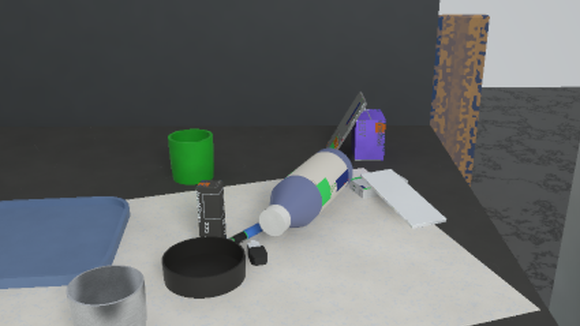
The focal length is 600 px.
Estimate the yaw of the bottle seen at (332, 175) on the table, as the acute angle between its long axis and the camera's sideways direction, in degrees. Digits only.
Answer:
65
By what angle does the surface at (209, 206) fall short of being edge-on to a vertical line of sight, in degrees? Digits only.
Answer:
0
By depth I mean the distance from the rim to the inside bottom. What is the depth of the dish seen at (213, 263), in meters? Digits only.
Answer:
0.018
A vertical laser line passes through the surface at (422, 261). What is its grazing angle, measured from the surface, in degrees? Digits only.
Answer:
90
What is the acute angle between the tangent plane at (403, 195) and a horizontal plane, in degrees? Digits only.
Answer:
8
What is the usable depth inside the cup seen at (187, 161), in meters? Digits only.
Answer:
0.054
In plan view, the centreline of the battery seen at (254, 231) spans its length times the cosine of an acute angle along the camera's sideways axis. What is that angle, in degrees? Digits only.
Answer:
51
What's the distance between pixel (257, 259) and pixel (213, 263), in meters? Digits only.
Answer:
0.043
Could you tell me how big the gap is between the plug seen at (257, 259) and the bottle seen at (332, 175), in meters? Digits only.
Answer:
0.012
